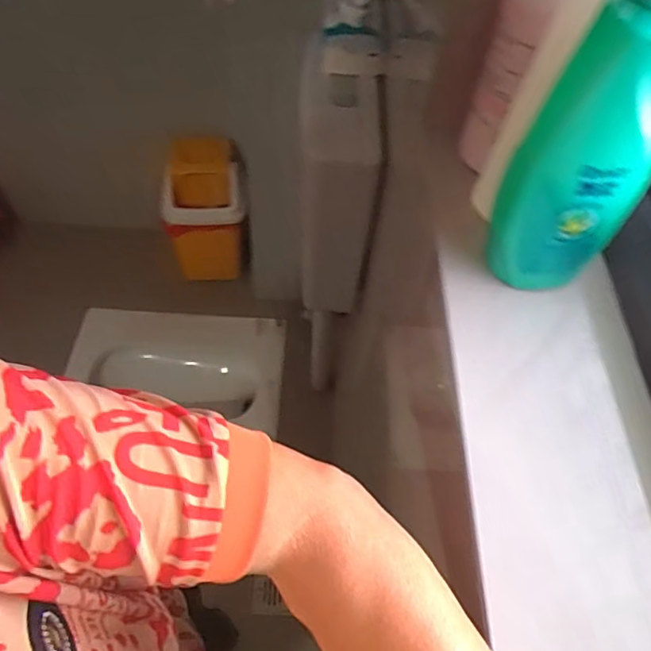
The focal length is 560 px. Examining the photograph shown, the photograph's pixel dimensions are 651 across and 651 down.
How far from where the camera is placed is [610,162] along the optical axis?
309 mm

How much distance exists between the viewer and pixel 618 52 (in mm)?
272

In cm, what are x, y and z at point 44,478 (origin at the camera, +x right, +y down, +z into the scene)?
(-10.2, 5.6, 20.2)

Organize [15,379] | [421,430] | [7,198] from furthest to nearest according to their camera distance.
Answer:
[7,198], [421,430], [15,379]

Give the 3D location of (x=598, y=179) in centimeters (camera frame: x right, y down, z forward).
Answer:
(15.6, -8.4, 31.7)

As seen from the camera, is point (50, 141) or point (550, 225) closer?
point (550, 225)

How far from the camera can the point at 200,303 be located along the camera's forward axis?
176.5 cm

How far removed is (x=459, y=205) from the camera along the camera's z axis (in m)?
0.768

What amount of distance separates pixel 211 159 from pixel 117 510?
52.49 inches

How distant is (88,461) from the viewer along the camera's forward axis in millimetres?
210

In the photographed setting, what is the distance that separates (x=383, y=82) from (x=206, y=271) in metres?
0.976

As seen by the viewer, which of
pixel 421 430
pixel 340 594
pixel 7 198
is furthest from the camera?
pixel 7 198

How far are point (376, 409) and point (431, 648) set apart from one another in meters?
1.211

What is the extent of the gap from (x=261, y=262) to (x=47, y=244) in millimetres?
693

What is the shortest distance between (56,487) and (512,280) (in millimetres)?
316

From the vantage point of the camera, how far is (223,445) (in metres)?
0.240

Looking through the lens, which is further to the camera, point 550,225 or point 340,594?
point 550,225

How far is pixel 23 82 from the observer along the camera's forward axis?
4.629 feet

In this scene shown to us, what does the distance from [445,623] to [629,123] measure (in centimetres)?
26.0

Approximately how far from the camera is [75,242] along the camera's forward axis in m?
1.729

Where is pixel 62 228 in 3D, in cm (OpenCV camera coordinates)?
(-80.7, -29.8, 170.4)

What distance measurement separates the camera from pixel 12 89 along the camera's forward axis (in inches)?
56.43

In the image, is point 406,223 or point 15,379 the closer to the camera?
point 15,379
